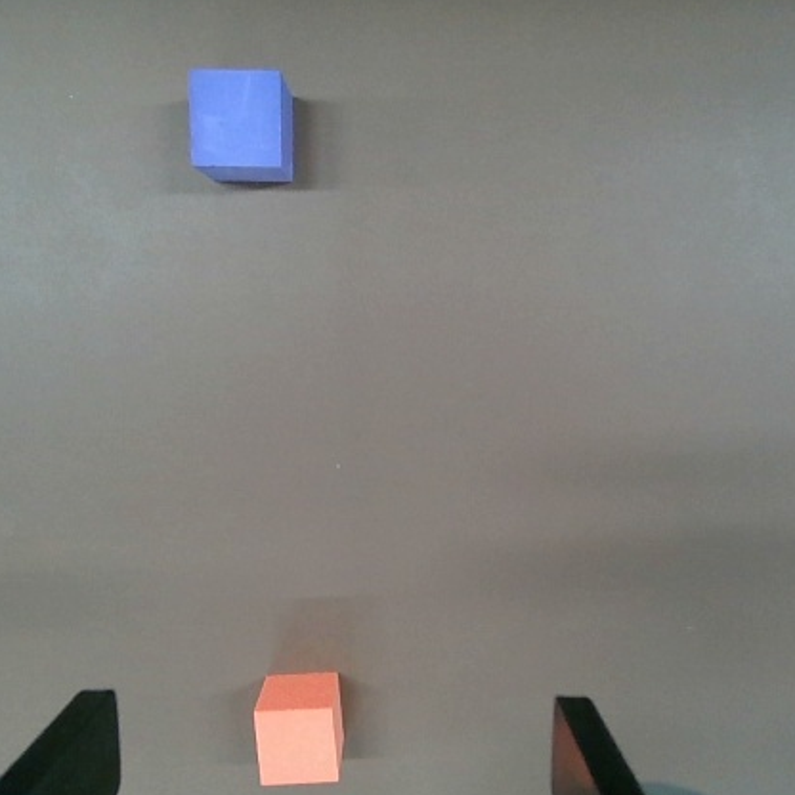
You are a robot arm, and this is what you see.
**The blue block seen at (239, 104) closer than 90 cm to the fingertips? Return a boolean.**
True

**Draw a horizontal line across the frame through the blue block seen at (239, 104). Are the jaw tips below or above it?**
Below

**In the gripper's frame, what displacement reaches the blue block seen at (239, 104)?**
Left 8.2 cm, then up 23.7 cm, then forward 33.5 cm

